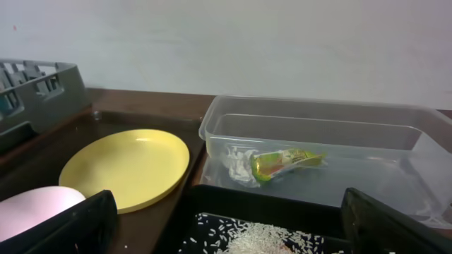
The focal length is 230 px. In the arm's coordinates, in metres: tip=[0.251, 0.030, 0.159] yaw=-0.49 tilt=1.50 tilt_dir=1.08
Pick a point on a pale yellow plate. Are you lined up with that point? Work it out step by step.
Pale yellow plate: pixel (132, 164)
Going straight down, the gripper lands: below the image
Gap right in the image ≈ -0.152 m
Gap up in the image ≈ 0.224 m
Image right, in the arm's axes = (cos(yaw), sin(yaw)) = (cos(-0.49), sin(-0.49)) = (0.882, -0.471)
Image up, in the arm's axes = (-sin(yaw), cos(yaw)) = (0.471, 0.882)
Move = gap right × image right + gap up × image up = -0.152 × (0.882, -0.471) + 0.224 × (0.471, 0.882) = (-0.029, 0.269) m
New position = tip + move = (0.251, 0.030) + (-0.029, 0.269) = (0.222, 0.299) m
Distance to move = √((-0.029)² + 0.269²) = 0.271 m
Lined up (within 0.02 m)? 0.271 ≥ 0.02, so no
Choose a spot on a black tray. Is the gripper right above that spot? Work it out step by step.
Black tray: pixel (224, 204)
Going straight down, the gripper lands: below the image
Gap right in the image ≈ -0.003 m
Gap up in the image ≈ 0.131 m
Image right, in the arm's axes = (cos(yaw), sin(yaw)) = (cos(-0.49), sin(-0.49)) = (0.882, -0.471)
Image up, in the arm's axes = (-sin(yaw), cos(yaw)) = (0.471, 0.882)
Move = gap right × image right + gap up × image up = -0.003 × (0.882, -0.471) + 0.131 × (0.471, 0.882) = (0.059, 0.117) m
New position = tip + move = (0.251, 0.030) + (0.059, 0.117) = (0.310, 0.147) m
Distance to move = √(0.059² + 0.117²) = 0.131 m
Lined up (within 0.02 m)? 0.131 ≥ 0.02, so no
